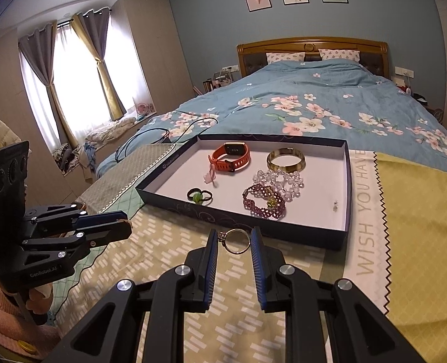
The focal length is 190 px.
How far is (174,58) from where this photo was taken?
236.9cm

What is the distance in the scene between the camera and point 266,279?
0.240ft

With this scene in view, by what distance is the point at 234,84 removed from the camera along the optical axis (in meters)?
1.55

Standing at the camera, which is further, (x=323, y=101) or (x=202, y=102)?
(x=202, y=102)

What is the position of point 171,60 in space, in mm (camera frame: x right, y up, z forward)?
(-786, 1783, 2324)

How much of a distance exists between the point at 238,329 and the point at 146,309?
102mm

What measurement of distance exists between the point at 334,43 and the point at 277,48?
66.7 centimetres

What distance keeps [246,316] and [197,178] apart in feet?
0.77

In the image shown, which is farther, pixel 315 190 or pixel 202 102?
pixel 202 102

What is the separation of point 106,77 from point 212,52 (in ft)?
4.93

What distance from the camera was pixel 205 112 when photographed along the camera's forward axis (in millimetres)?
1092

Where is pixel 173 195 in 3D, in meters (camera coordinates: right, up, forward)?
(-0.080, -0.023, 0.298)

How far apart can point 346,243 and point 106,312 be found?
204mm

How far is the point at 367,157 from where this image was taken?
24.7 cm

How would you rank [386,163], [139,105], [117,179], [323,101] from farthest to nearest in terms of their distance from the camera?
1. [139,105]
2. [323,101]
3. [117,179]
4. [386,163]

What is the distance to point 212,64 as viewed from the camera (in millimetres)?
2407

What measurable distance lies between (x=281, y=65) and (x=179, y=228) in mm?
1968

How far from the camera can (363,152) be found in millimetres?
256

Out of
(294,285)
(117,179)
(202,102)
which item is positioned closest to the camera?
(294,285)

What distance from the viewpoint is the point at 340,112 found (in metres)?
0.66

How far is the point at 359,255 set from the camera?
144 mm

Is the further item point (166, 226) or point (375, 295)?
point (166, 226)

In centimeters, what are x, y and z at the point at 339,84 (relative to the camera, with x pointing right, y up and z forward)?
(85.0, 73.4, 110.2)
